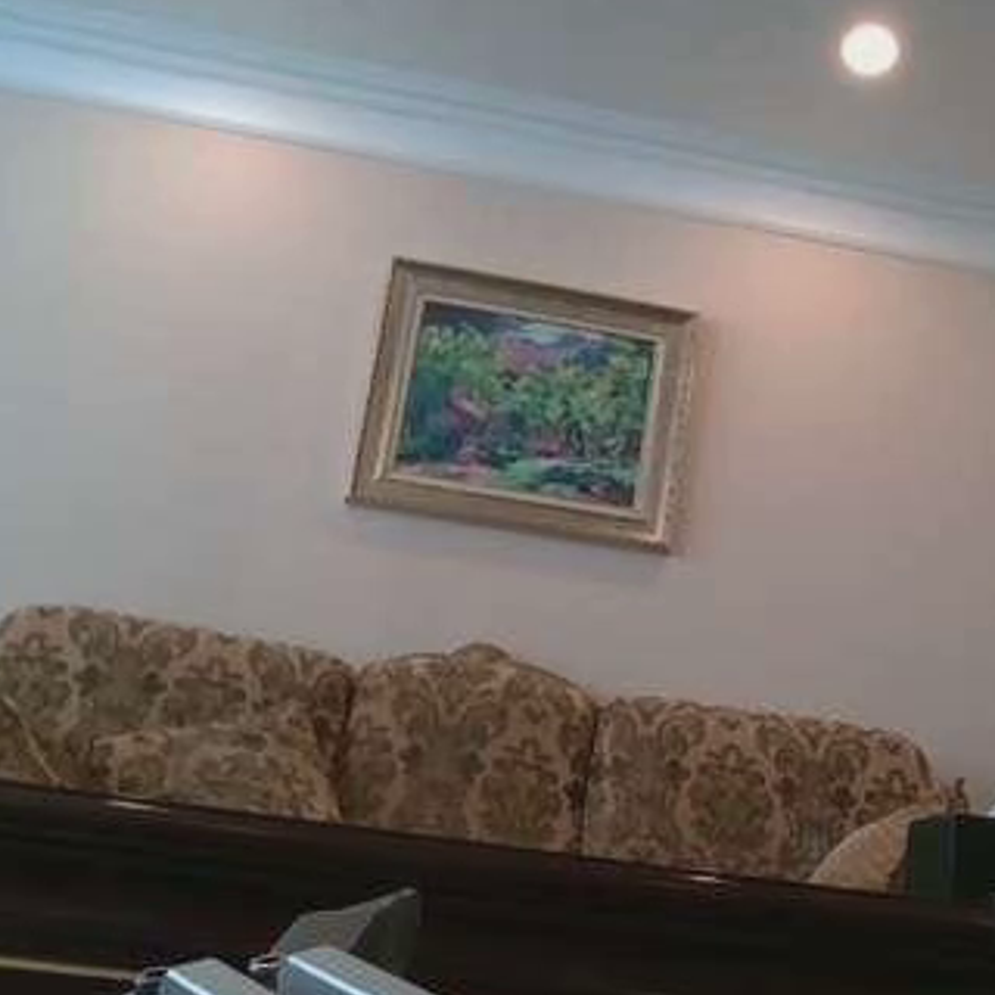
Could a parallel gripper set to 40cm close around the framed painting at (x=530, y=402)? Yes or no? No
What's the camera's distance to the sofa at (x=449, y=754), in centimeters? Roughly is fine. Somewhere near 264cm.
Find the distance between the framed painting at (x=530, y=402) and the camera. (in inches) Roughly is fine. Somewhere near 125in.
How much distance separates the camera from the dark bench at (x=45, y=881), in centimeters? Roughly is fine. About 75cm from the camera.
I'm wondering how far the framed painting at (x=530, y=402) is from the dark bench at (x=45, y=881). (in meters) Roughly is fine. Estimated: 2.54m.
